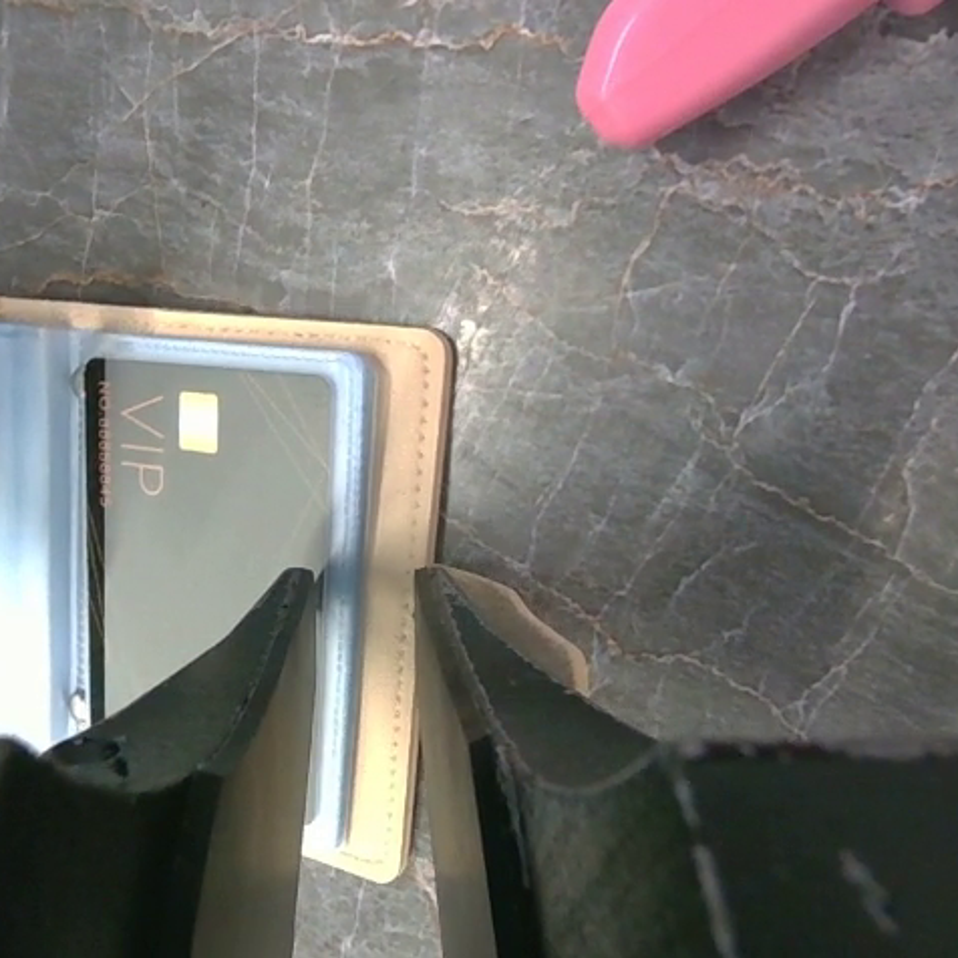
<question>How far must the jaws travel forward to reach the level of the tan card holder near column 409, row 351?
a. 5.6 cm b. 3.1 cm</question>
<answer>b. 3.1 cm</answer>
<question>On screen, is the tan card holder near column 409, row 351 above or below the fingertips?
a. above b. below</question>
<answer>a. above</answer>
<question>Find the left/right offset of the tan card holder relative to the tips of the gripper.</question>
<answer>0.8 cm right</answer>
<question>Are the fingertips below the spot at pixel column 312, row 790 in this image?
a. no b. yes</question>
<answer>a. no</answer>
